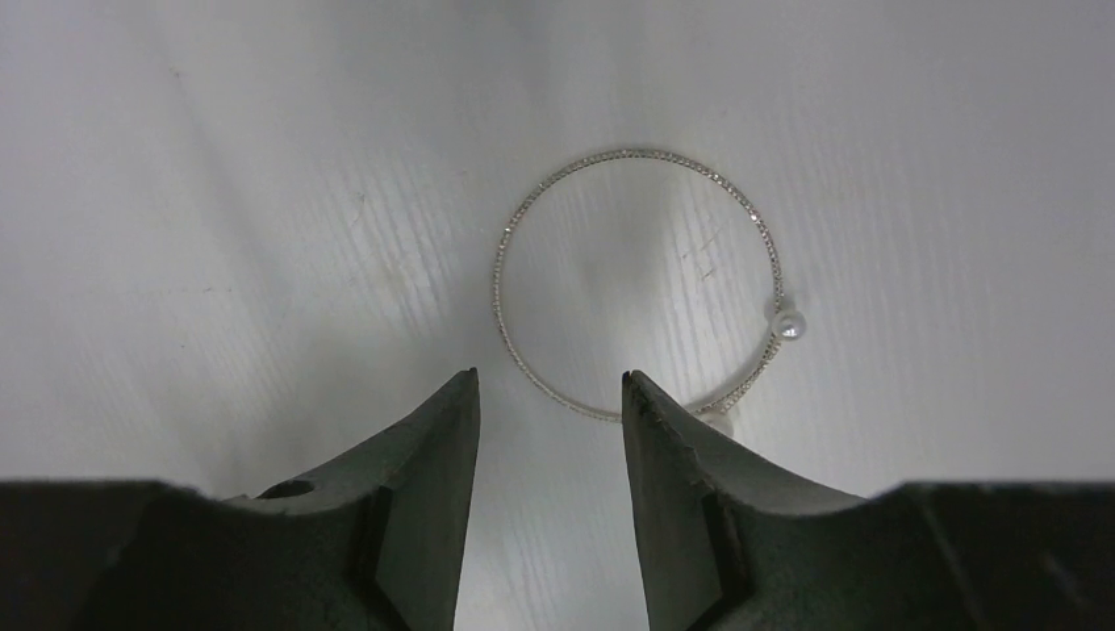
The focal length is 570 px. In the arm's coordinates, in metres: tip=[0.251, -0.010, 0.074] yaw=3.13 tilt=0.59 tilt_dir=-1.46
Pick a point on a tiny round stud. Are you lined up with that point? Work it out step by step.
Tiny round stud: at (788, 325)
Spot straight below the gripper: (565, 309)
Gap right in the image ≈ 0.080 m
Gap up in the image ≈ -0.003 m
Image right, in the arm's axes = (cos(yaw), sin(yaw)) = (cos(3.13), sin(3.13)) = (-1.000, 0.012)
Image up, in the arm's axes = (-sin(yaw), cos(yaw)) = (-0.012, -1.000)
Move = gap right × image right + gap up × image up = 0.080 × (-1.000, 0.012) + (-0.003) × (-0.012, -1.000) = (-0.080, 0.004) m
New position = tip + move = (0.251, -0.010) + (-0.080, 0.004) = (0.171, -0.006) m
Length of the move = √((-0.080)² + 0.004²) = 0.080 m
Lined up (within 0.02 m)? 0.080 ≥ 0.02, so no
